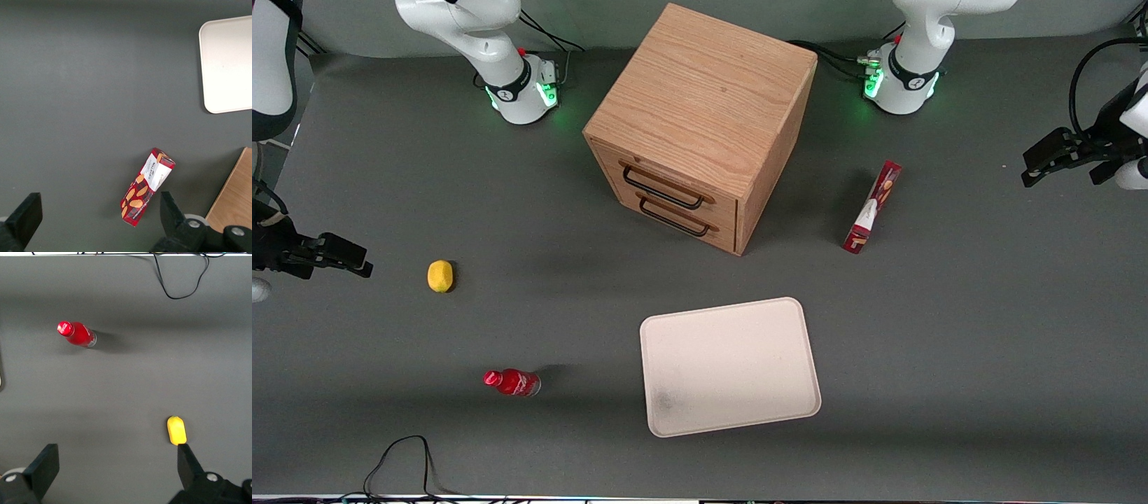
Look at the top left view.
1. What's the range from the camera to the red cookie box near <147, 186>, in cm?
56.6 centimetres
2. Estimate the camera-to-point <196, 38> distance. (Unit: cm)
61.0 centimetres
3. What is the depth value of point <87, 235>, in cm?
66.5 centimetres
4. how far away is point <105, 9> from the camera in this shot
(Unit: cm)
58.7 centimetres
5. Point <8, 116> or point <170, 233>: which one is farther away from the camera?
Point <8, 116>
